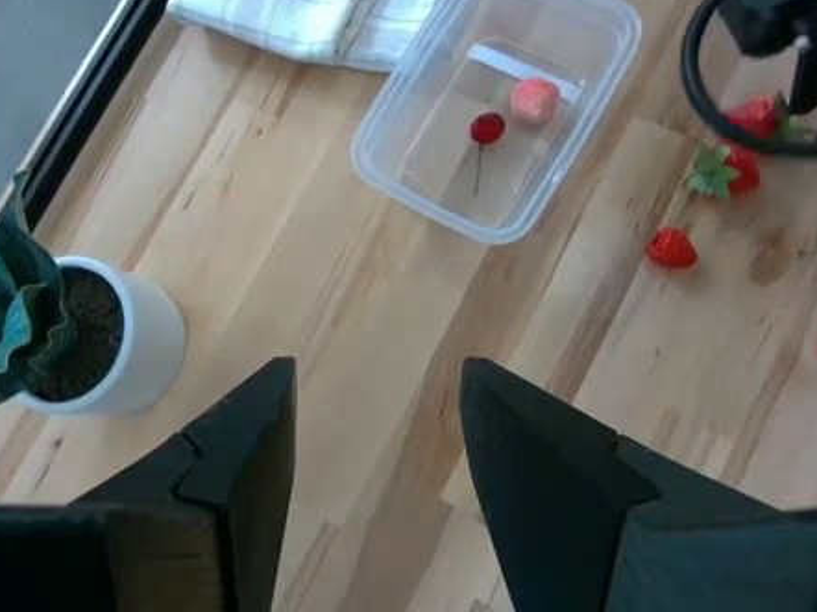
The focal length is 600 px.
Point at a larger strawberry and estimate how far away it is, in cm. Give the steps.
Pixel: (727, 176)
Edges: (693, 163), (759, 181)
Apparent size = √((759 - 693)² + (181 - 163)²) = 68 px
Physical size ≈ 4.0 cm
Depth = focal length · physical size / apparent size = 600 · 4.0 / 68 = 35.3 cm
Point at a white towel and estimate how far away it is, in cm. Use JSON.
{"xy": [328, 4], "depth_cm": 43.0}
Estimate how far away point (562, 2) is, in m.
0.382
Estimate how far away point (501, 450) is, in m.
0.086
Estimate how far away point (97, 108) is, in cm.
47.9
